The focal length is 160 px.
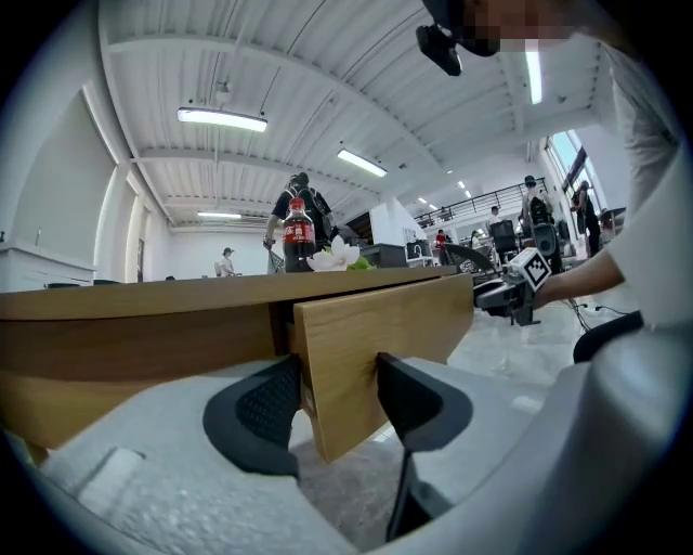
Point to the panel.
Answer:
(368,336)

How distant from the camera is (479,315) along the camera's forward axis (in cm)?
119.1

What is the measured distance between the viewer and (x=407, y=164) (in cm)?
314.4

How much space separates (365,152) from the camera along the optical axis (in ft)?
9.142

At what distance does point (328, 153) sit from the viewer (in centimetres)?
274.9

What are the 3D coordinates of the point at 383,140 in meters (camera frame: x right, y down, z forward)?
(0.754, -2.474, 2.469)

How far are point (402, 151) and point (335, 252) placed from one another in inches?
146.20

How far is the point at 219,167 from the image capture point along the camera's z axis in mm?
2466

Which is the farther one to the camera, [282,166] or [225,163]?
[282,166]

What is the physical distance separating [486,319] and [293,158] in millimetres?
3812

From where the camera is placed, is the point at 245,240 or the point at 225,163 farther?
the point at 245,240

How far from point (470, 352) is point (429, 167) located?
4112mm

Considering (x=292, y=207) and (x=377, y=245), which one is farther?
(x=377, y=245)

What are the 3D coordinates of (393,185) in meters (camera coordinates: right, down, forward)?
(1.404, -2.458, 4.100)

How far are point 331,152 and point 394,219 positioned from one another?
8.380 ft

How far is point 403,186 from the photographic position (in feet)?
12.764

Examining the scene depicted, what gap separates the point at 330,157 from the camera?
9.438 ft

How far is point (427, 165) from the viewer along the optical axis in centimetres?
312.3
